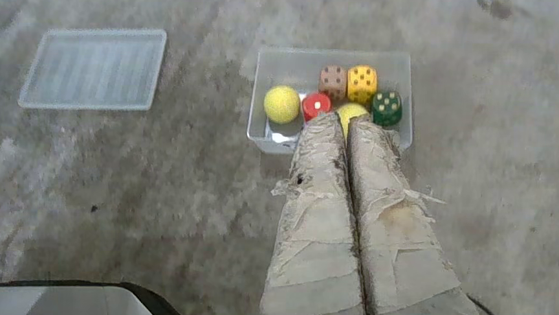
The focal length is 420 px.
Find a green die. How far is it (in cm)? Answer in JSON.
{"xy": [385, 104], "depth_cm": 71.0}
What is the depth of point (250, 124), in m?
0.736
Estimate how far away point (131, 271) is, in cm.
68.7
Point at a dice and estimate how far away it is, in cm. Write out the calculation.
Location: (334, 75)
Edges: (332, 101), (334, 65)
Apparent size = √((334 - 332)² + (101 - 65)²) = 36 px
Actual size ≈ 6.4 cm
Depth = focal length · actual size / apparent size = 420 · 6.4 / 36 = 74.7 cm
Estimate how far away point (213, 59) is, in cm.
83.4
